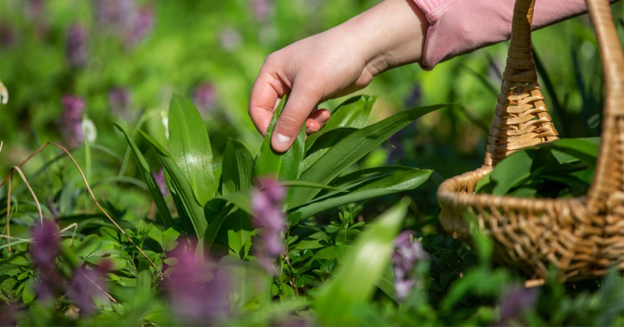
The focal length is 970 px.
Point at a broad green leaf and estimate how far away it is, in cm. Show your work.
Position in the image: (353, 151)
Edges: (289, 201), (448, 104)
Size in pixels = sqrt((448 - 289)^2 + (201 - 104)^2) = 186 px
True size: about 15.6 cm
Depth = focal length * true size / size in pixels = 970 * 15.6 / 186 = 81.4 cm
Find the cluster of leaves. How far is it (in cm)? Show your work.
Position in the image: (545, 170)
Edges: (475, 187), (596, 156)
Size in pixels = sqrt((596 - 475)^2 + (187 - 156)^2) = 125 px
True size: about 9.1 cm
Depth = focal length * true size / size in pixels = 970 * 9.1 / 125 = 70.6 cm
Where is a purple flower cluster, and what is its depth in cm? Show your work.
Position in the image: (269, 221)
Edges: (267, 271), (269, 178)
Size in pixels = sqrt((269 - 267)^2 + (271 - 178)^2) = 93 px
True size: about 6.1 cm
Depth = focal length * true size / size in pixels = 970 * 6.1 / 93 = 63.6 cm
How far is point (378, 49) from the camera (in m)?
0.842
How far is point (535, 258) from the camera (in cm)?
65.1
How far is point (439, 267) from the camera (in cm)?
79.8
